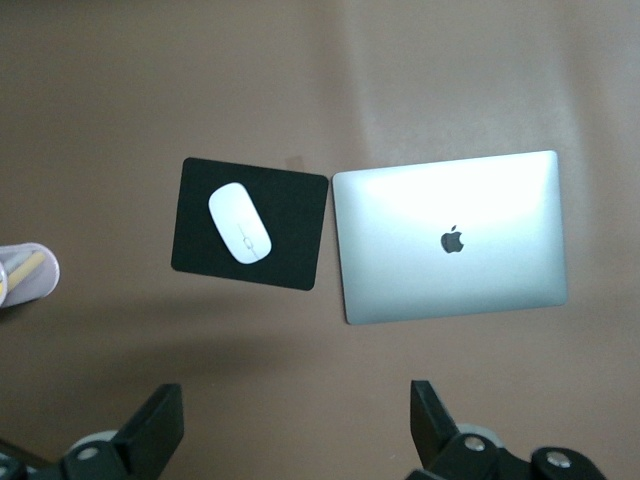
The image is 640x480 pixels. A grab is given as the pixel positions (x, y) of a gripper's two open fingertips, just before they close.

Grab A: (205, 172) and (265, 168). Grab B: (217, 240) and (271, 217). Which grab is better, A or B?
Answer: B

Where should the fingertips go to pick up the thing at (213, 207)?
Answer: [[217, 235], [265, 211]]

